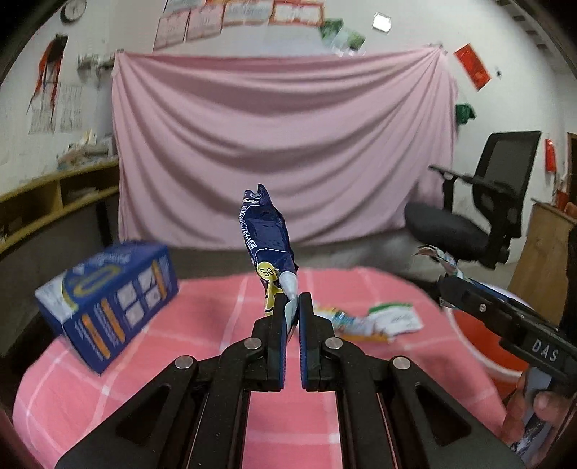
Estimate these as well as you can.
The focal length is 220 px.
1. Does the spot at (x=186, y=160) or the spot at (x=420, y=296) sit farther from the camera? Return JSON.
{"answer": "spot at (x=186, y=160)"}
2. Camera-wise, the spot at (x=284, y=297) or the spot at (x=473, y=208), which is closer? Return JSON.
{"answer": "spot at (x=284, y=297)"}
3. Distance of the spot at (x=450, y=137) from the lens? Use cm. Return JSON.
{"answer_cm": 89.4}
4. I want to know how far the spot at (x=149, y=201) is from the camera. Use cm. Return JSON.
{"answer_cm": 91.1}
